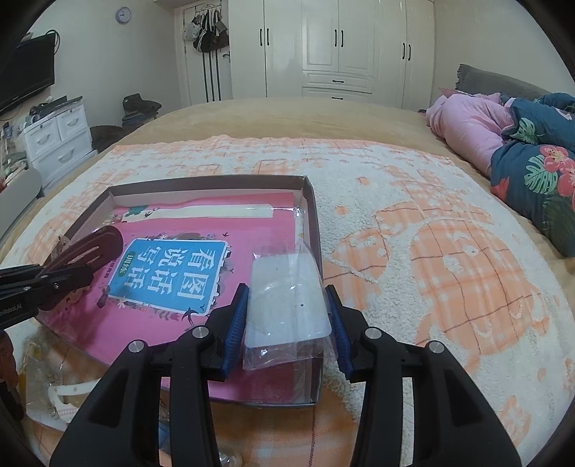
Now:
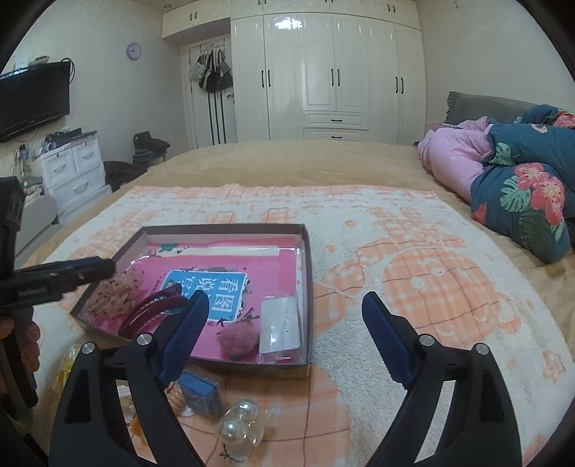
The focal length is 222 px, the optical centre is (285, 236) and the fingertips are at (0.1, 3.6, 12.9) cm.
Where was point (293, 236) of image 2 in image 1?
[292, 192]
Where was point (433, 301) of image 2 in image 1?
[470, 290]
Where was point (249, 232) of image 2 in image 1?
[235, 187]
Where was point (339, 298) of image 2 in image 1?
[355, 281]
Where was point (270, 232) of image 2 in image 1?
[261, 187]
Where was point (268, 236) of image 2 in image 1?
[259, 192]
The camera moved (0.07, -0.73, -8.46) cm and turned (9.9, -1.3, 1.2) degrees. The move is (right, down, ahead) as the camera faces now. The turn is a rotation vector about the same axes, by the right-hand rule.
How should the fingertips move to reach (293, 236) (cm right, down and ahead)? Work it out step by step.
Match in image 1: (292, 192)
Lens distortion: small
Corrected for the turn = (292, 192) rotated by (-9.9, 1.3, -1.2) degrees = (296, 231)
Disparity in y = 231 - 236 = -5 px, too small to triangulate
Depth by eye ≈ 34.8 cm
Right of the camera = (x - centre x) * depth / focal length = (293 - 285) * 34.8 / 222 = 1.3 cm
Down from the camera = (y - centre y) * depth / focal length = (236 - 236) * 34.8 / 222 = 0.0 cm
From the fingertips = (right, down, depth) - fingertips = (1.3, 0.0, 34.8) - (0.1, 3.6, 12.9) = (1.2, -3.6, 21.9) cm
Between the fingers? no
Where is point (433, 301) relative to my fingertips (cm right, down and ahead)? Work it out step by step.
Match in image 1: (470, 290)
Lens distortion: too large to triangulate
Depth by eye ≈ 22.7 cm
Right of the camera ≈ 19.0 cm
Down from the camera ≈ 8.4 cm
From the fingertips = (right, down, depth) - fingertips = (19.0, 8.4, 22.7) - (0.1, 3.6, 12.9) = (18.9, 4.8, 9.8) cm
Between the fingers? no
